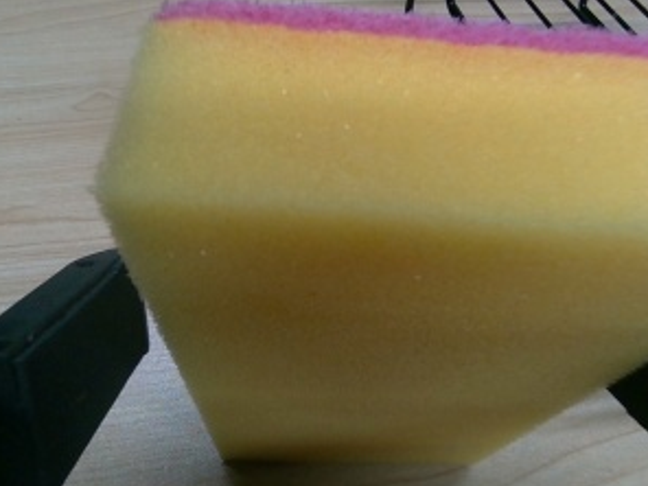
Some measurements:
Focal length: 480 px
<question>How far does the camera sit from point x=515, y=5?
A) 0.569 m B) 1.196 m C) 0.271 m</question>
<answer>C</answer>
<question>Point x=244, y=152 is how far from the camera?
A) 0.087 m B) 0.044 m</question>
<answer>B</answer>
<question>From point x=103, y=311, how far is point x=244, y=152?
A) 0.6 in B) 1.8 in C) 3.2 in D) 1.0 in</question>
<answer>B</answer>
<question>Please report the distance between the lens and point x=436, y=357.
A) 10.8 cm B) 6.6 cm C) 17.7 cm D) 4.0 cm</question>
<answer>B</answer>
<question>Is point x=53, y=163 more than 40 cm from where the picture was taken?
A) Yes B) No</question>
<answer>B</answer>
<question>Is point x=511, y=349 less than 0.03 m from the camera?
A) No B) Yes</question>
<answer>A</answer>
